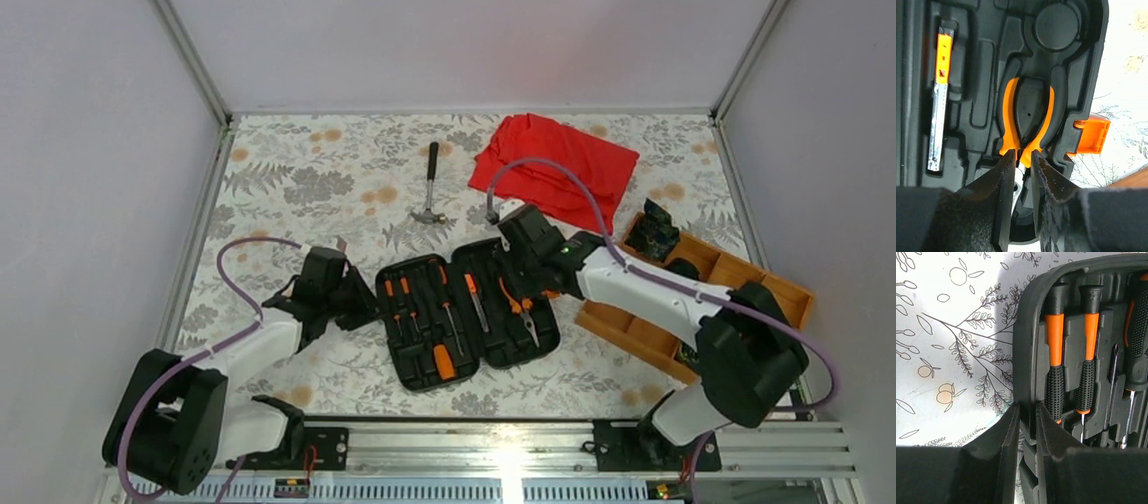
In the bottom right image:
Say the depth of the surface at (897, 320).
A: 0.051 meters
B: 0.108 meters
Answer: B
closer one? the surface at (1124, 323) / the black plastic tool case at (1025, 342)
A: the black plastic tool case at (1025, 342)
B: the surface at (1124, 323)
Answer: A
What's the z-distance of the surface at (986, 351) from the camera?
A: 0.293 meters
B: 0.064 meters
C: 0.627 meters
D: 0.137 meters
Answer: D
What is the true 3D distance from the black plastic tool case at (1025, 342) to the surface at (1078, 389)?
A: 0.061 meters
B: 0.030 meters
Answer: A
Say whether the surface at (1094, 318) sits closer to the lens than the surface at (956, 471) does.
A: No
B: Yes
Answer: A
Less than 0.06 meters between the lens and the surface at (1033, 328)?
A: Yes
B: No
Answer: B
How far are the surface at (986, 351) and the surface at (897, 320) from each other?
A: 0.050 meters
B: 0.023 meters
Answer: A
